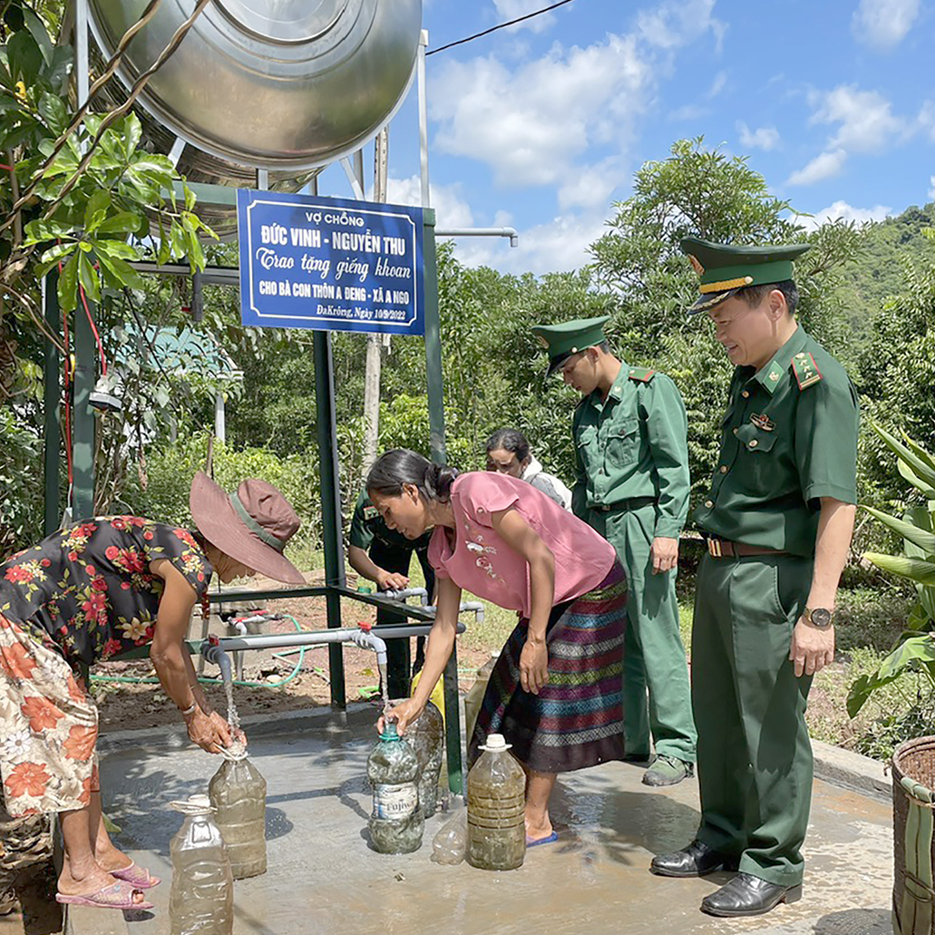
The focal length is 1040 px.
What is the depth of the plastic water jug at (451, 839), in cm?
339.1
